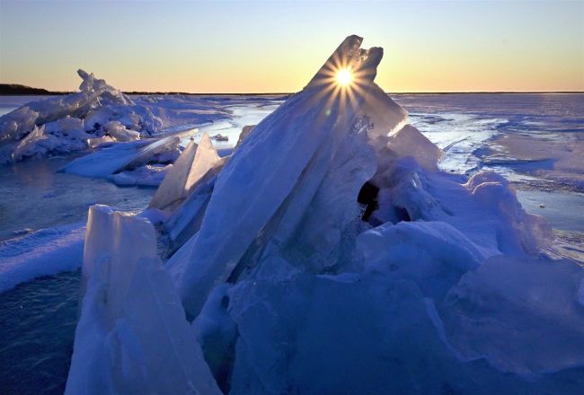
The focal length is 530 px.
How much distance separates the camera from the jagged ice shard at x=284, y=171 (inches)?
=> 79.4in
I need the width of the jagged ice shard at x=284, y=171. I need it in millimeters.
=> 515mm
